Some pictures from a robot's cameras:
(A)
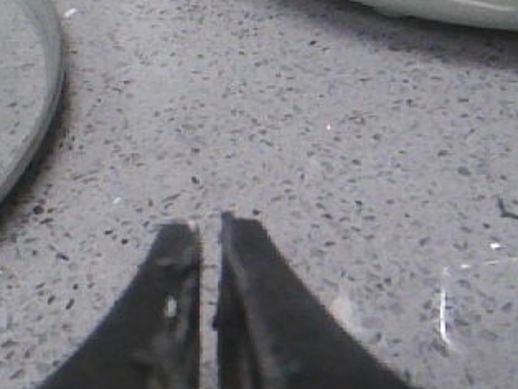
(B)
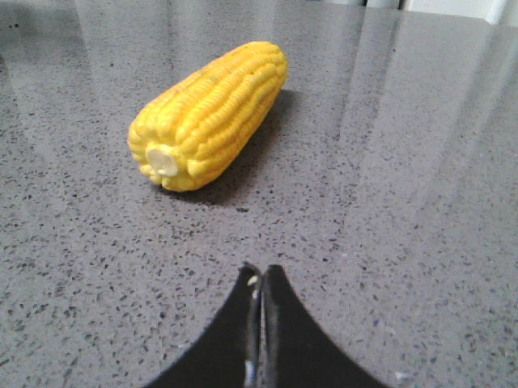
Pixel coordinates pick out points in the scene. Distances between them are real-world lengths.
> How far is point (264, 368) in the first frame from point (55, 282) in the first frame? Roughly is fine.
0.11 m.
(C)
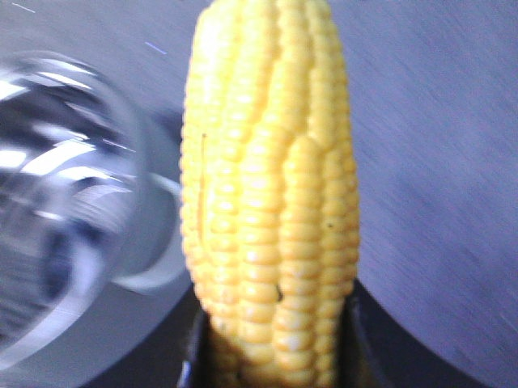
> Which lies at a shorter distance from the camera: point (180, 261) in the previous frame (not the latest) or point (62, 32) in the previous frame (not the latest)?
Point (180, 261) in the previous frame (not the latest).
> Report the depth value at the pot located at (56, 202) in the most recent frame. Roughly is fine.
0.37 m.
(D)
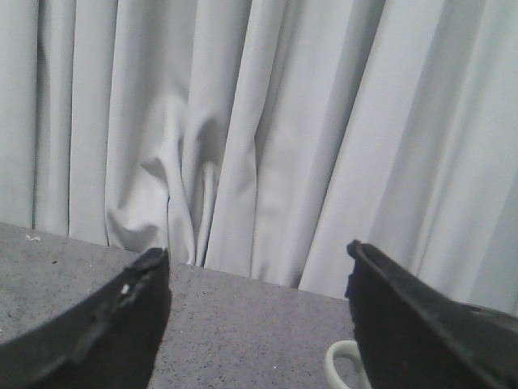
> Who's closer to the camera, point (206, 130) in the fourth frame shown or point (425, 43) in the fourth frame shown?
Point (425, 43) in the fourth frame shown.
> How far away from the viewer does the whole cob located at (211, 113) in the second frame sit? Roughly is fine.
0.19 m.
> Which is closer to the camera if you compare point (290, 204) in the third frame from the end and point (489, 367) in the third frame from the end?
Point (489, 367) in the third frame from the end.
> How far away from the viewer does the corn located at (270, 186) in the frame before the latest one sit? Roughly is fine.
0.08 m.
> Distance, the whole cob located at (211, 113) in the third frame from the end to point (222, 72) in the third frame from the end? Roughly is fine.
0.04 m.
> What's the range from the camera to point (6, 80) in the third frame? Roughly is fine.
0.33 m.
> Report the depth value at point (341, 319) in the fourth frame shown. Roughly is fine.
0.59 m.
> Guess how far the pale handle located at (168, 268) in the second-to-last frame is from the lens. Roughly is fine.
0.25 m.
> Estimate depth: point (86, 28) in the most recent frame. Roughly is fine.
0.58 m.
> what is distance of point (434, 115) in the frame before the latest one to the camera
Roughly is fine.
0.37 m.
